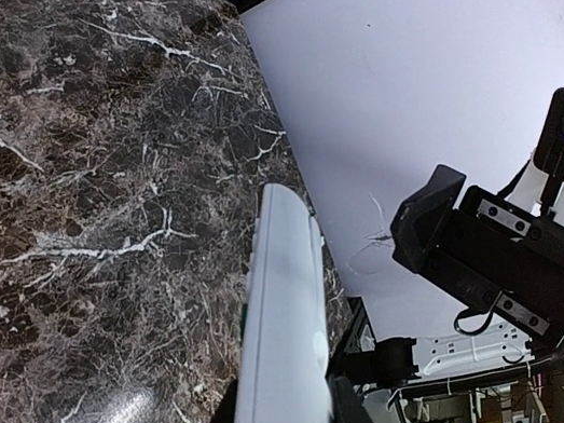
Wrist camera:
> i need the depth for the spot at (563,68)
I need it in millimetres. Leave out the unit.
534
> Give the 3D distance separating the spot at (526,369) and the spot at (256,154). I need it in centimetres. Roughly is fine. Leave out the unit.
78
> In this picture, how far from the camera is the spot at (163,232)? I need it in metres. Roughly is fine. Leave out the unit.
0.38
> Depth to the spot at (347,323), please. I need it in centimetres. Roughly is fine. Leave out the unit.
74
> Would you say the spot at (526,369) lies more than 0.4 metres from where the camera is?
yes
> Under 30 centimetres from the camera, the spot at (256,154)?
no
